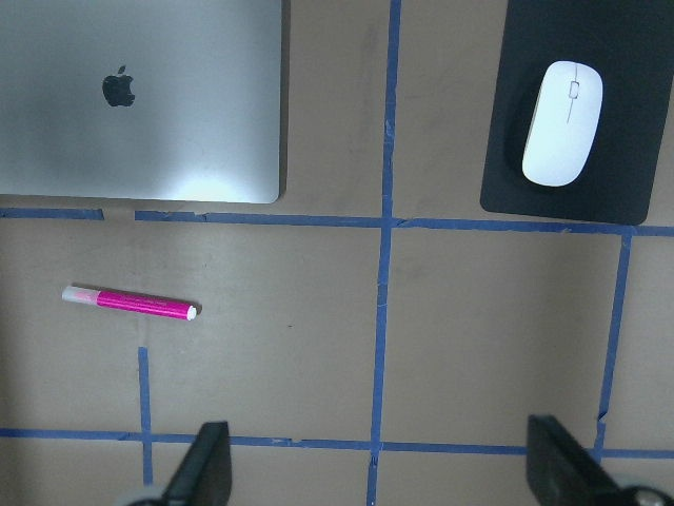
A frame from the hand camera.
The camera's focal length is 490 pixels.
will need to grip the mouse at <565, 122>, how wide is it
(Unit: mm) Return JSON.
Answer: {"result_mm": 60}
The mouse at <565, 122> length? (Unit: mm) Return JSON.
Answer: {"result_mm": 113}
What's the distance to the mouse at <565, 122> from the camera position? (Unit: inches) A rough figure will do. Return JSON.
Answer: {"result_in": 17}
